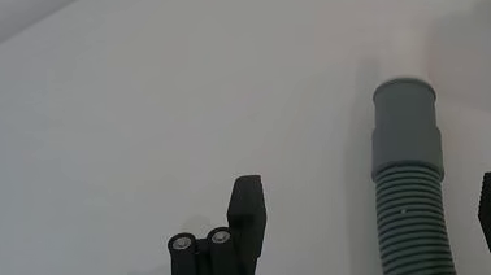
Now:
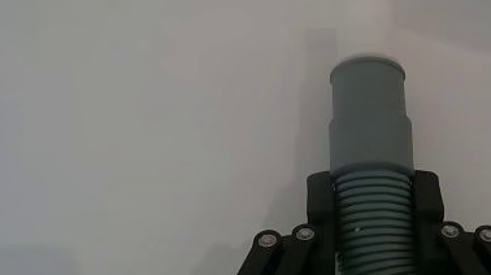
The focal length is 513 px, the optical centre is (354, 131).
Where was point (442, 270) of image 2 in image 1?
moved
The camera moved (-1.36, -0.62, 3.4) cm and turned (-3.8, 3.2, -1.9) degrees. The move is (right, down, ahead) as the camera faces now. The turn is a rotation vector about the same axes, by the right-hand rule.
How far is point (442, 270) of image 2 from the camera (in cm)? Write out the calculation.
Same point in image 1: it moved, so can't triangulate
Depth by eye ≈ 14.5 cm
